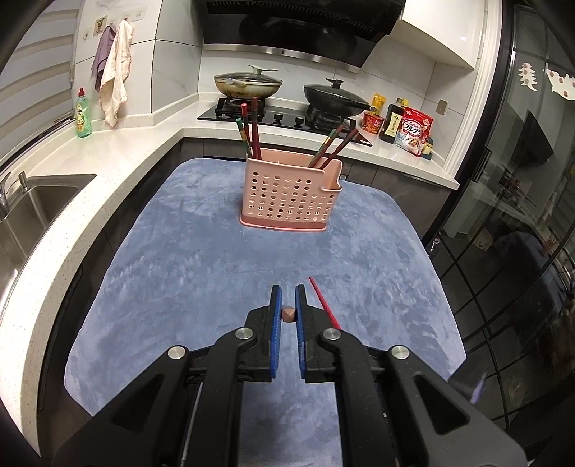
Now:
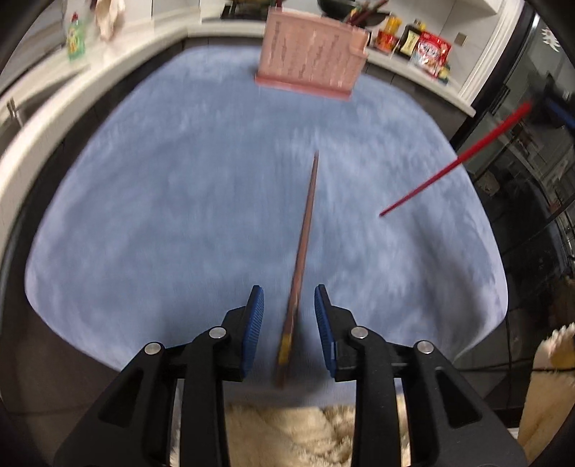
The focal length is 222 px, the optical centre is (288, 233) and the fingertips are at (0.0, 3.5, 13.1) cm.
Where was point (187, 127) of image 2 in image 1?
[185, 281]
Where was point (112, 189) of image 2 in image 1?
[134, 334]
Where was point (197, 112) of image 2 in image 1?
[192, 265]
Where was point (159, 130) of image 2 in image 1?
[163, 280]
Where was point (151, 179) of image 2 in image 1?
[163, 332]
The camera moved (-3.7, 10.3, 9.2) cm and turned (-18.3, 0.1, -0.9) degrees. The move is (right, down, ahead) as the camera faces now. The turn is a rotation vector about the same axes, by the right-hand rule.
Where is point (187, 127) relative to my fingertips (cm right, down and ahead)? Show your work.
Same point in image 1: (185, 281)
Lens distortion: too large to triangulate
Estimated depth ≈ 23.0 cm
Right of the camera ≈ -12.4 cm
Down from the camera ≈ -13.0 cm
From the fingertips = (right, down, depth) - fingertips = (-12.4, -13.0, 23.0) - (0.0, 3.5, 13.1) = (-12.4, -16.5, 9.9) cm
Would closing now pinch that exact spot? no
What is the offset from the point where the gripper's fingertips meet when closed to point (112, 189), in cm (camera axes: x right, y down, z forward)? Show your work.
Same point in image 1: (134, 334)
Lens distortion: too large to triangulate
Estimated depth ≈ 17.0 cm
Right of the camera ≈ -17.9 cm
Down from the camera ≈ -4.5 cm
From the fingertips = (right, down, depth) - fingertips = (-17.9, -4.5, 17.0) - (0.0, 3.5, 13.1) = (-17.9, -8.0, 3.9) cm
Would closing now pinch that exact spot? no
